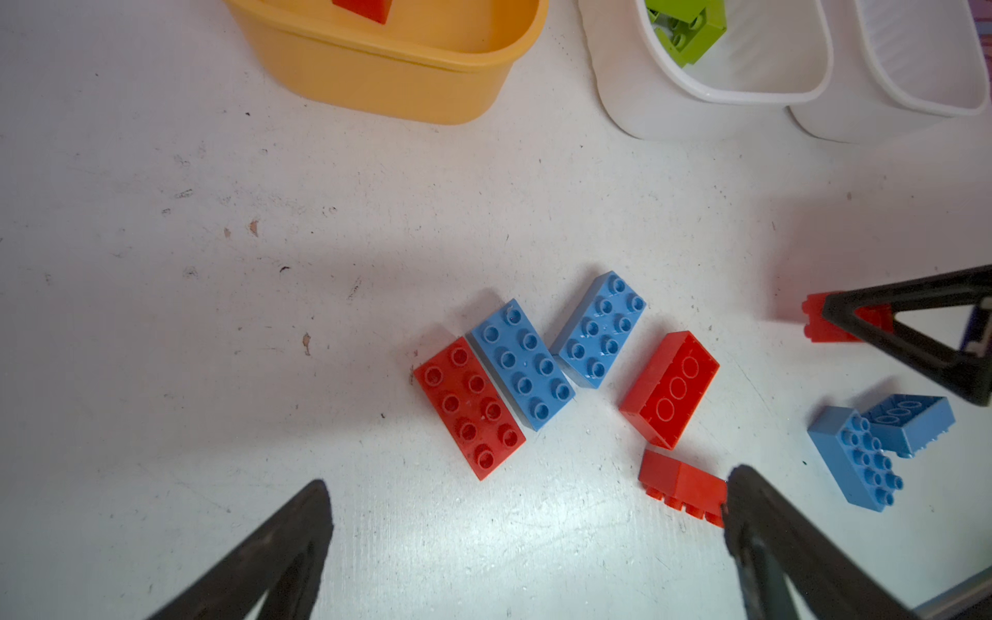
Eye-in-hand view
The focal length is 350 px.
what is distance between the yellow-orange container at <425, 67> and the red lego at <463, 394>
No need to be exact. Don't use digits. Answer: fifteen centimetres
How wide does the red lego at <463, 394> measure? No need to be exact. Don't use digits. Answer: three centimetres
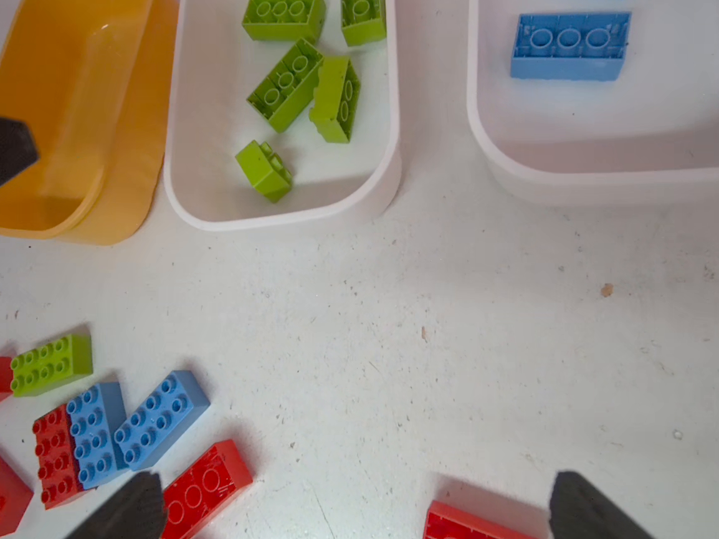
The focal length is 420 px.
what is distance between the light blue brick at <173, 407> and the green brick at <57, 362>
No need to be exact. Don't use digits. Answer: twelve centimetres
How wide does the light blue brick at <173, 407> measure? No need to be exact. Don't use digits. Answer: three centimetres
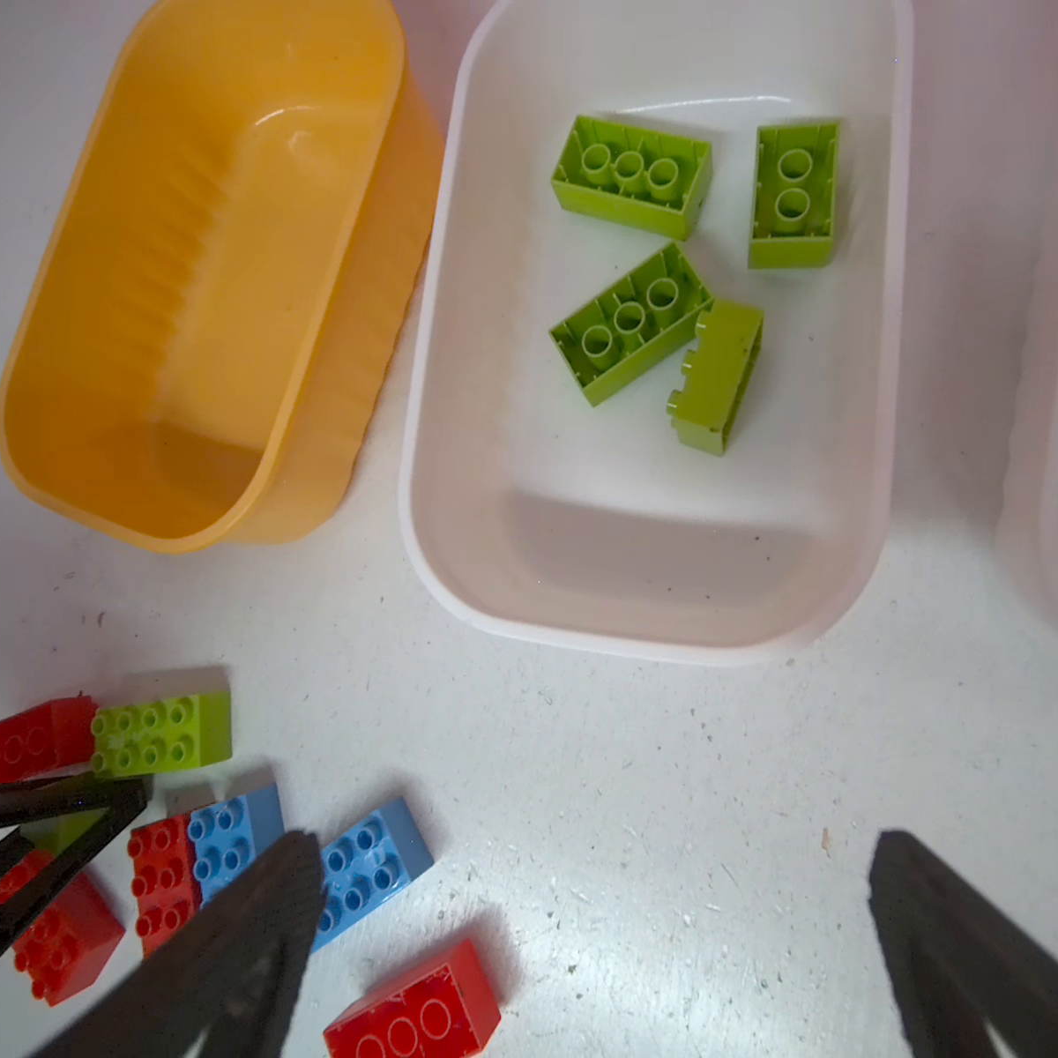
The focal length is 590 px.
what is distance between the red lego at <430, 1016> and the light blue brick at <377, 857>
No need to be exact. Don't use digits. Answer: six centimetres
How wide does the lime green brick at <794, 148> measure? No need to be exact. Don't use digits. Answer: three centimetres
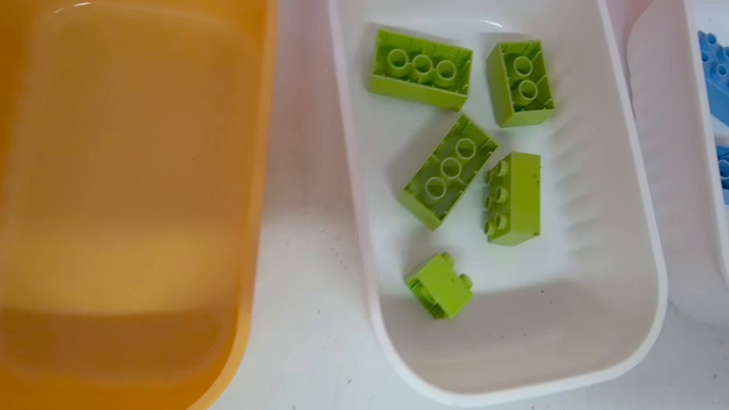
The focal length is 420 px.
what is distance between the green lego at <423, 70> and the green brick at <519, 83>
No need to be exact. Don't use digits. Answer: seven centimetres
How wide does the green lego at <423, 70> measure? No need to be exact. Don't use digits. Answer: four centimetres
